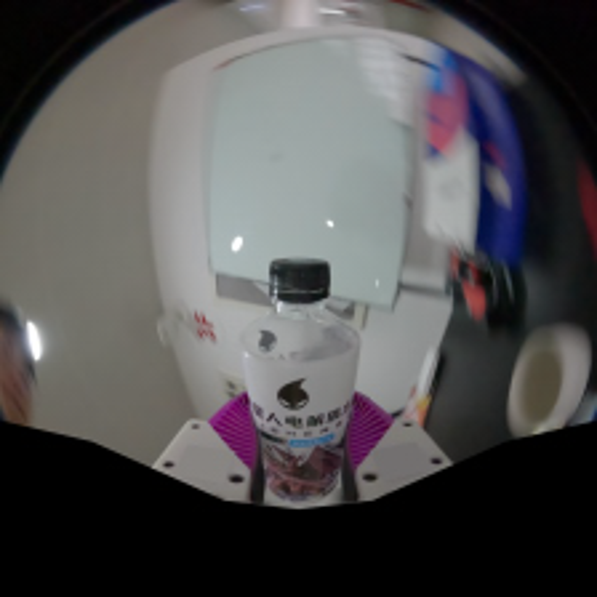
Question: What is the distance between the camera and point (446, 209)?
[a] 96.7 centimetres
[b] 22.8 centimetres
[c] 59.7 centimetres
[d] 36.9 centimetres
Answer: [d] 36.9 centimetres

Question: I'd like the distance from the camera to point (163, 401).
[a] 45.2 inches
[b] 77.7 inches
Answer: [b] 77.7 inches

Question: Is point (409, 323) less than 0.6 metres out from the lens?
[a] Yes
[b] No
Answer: [b] No

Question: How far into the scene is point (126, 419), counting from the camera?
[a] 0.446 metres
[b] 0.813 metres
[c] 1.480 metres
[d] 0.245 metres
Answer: [c] 1.480 metres

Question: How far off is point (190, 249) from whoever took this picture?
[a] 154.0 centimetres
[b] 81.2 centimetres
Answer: [a] 154.0 centimetres

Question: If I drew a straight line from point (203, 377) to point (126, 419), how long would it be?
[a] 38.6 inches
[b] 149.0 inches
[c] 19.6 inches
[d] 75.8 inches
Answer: [a] 38.6 inches

